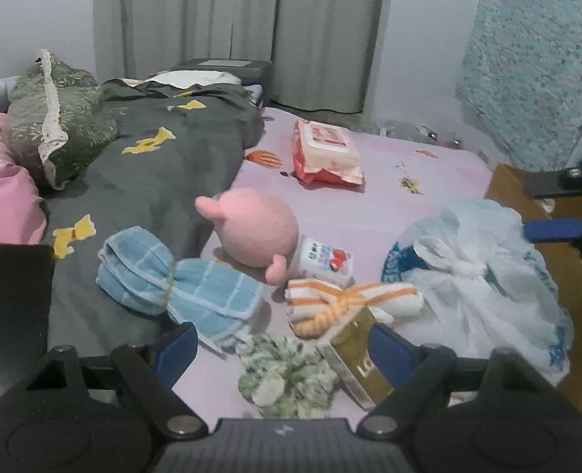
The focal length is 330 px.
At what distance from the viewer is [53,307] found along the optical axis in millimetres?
221

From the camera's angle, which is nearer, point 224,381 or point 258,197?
point 224,381

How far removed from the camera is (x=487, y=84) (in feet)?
5.034

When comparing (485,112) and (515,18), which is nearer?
(515,18)

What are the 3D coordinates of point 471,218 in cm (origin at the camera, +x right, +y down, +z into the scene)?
(19.3, -2.1, 31.8)

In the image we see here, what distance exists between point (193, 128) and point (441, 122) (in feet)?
6.840

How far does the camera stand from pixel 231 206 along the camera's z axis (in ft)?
1.074

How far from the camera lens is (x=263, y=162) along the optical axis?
1.808 ft

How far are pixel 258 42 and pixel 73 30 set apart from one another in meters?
1.450

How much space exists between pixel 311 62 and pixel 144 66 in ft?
4.328

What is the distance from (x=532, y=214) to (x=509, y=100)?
146.2 centimetres

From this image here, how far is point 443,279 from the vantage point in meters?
0.302

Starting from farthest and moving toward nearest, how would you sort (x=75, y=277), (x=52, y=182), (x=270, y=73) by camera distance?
(x=270, y=73) → (x=52, y=182) → (x=75, y=277)

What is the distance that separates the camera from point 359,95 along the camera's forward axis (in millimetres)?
2319

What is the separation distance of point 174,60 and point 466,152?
226.5 cm

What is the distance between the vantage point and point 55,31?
5.550 feet

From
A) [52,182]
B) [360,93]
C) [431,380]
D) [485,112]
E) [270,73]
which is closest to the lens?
[431,380]

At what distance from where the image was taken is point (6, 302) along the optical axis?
201 mm

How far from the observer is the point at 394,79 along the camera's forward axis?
1988 mm

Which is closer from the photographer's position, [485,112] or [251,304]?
[251,304]

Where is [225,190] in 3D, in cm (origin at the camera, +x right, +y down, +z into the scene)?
(-9.2, -6.5, 45.8)

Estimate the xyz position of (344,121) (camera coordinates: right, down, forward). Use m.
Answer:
(0.385, -0.828, 2.272)

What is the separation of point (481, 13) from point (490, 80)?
503mm
